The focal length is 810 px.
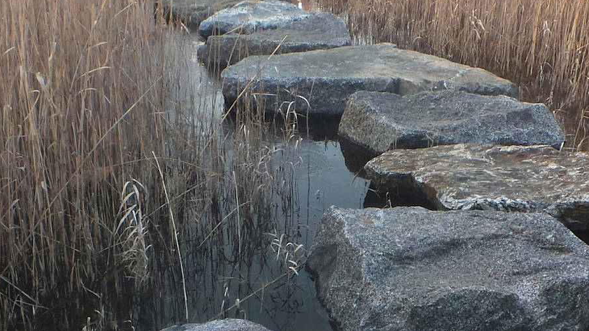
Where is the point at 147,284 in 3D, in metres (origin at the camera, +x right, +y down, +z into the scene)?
(-0.38, 0.31, 2.11)

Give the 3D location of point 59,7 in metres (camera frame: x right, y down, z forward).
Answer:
(-0.63, -0.42, 2.14)

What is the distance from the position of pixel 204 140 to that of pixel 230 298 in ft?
2.21

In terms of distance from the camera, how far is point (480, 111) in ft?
9.96

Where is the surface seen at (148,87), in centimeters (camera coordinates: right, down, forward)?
(-43, -23, 239)

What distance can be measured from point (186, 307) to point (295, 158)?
1016mm

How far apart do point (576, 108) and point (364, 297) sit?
2.02 metres

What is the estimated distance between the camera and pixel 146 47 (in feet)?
8.31

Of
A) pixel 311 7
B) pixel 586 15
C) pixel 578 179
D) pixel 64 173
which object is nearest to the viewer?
pixel 64 173

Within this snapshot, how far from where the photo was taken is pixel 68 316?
1993 millimetres

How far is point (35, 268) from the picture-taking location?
2000 millimetres

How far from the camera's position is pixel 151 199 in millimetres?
2356

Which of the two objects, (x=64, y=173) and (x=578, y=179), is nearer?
(x=64, y=173)

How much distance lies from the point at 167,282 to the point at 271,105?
4.36ft

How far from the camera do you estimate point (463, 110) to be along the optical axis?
307 centimetres

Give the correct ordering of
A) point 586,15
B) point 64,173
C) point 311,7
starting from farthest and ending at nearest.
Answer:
point 311,7 → point 586,15 → point 64,173

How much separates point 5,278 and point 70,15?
0.71 meters

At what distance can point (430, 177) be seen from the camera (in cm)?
255

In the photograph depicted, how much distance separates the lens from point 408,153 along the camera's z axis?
2769 millimetres

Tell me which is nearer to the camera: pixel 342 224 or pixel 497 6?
pixel 342 224

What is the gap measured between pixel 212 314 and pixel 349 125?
1322mm

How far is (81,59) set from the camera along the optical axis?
7.00 feet
